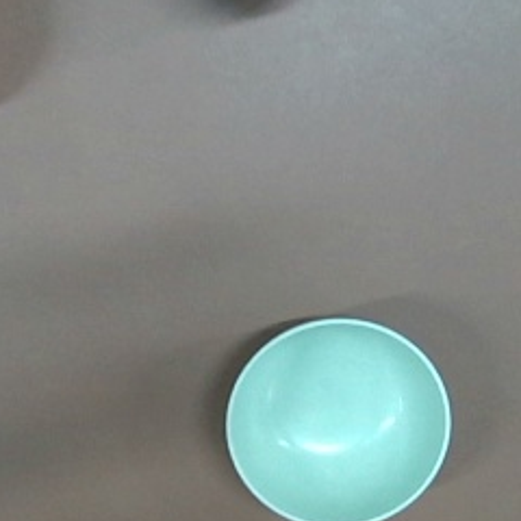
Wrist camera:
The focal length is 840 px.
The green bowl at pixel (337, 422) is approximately fourteen centimetres in width.
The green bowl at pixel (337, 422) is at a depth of fifty-six centimetres.
